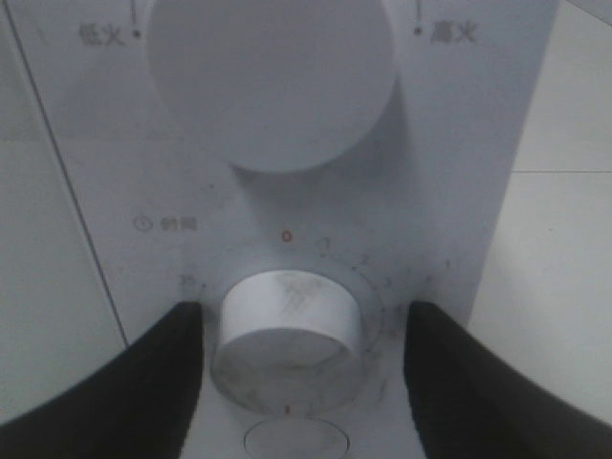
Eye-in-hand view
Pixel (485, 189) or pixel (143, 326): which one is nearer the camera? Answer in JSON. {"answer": "pixel (485, 189)"}
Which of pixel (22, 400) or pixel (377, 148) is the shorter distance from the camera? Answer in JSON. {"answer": "pixel (377, 148)"}
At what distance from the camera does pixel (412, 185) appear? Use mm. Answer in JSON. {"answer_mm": 101}
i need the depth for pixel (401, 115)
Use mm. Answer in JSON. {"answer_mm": 92}
